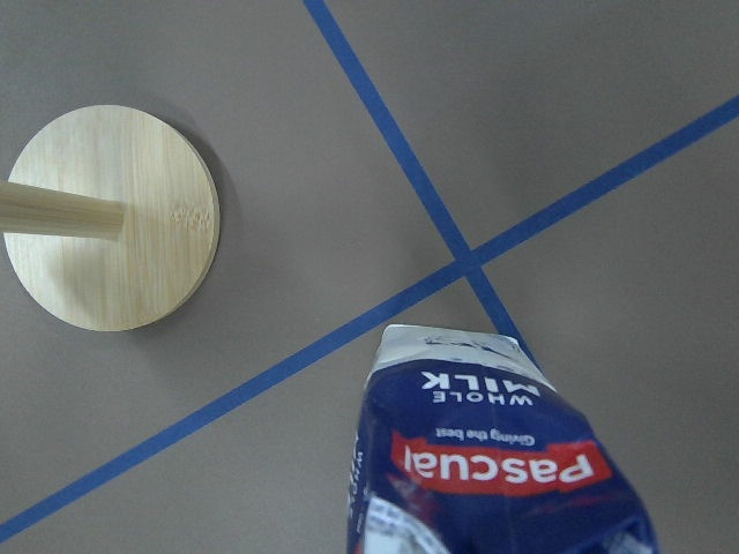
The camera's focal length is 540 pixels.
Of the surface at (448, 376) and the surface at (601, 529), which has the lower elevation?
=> The surface at (448, 376).
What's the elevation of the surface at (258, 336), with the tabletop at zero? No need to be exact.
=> 0 mm.
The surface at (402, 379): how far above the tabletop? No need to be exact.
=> 128 mm.
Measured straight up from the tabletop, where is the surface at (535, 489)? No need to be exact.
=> 168 mm.
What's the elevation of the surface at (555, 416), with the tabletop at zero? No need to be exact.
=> 144 mm.
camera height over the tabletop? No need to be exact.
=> 300 mm.
